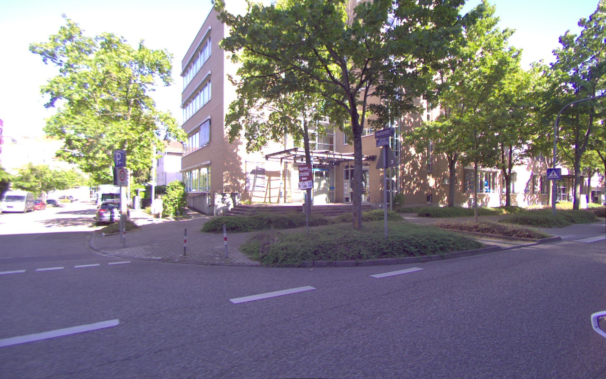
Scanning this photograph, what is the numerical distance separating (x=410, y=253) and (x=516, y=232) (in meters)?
6.19

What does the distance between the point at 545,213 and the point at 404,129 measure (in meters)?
9.96

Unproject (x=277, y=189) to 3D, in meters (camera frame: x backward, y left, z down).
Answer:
(-26.09, 2.31, -0.20)

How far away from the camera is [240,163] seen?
79.8 feet

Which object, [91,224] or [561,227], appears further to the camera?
[91,224]

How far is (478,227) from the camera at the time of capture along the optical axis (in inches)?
505

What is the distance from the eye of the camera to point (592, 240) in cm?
1067

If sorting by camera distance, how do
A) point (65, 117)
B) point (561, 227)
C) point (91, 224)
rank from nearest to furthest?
point (65, 117), point (561, 227), point (91, 224)

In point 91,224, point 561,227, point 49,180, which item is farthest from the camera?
point 49,180

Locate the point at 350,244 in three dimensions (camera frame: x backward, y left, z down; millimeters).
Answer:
(-7999, -1173, 1305)

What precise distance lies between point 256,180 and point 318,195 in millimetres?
5258

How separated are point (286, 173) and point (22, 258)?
1945 cm

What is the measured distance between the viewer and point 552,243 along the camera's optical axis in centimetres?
998

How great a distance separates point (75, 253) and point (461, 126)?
568 inches

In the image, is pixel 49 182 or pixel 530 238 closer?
pixel 530 238

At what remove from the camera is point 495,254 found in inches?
326

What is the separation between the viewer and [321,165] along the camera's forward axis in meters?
29.3

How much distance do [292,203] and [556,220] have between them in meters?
14.9

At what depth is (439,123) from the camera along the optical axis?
1802cm

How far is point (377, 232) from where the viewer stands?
8700mm

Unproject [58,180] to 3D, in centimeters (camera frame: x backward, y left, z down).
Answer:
(-5466, 4333, -184)

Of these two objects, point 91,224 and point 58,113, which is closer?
point 58,113

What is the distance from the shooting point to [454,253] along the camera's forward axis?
27.4 ft
